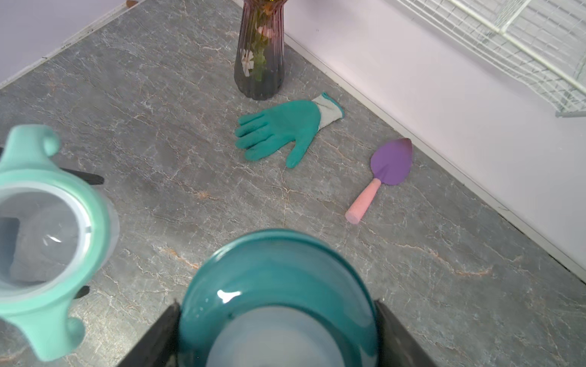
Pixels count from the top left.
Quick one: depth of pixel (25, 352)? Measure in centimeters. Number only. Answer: 32.7
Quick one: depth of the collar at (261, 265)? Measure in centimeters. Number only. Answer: 7.8
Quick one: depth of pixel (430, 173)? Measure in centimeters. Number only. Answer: 53.8
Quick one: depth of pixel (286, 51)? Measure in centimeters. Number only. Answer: 57.0
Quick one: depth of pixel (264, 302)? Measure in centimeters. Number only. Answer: 7.4
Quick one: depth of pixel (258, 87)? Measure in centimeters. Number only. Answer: 48.4
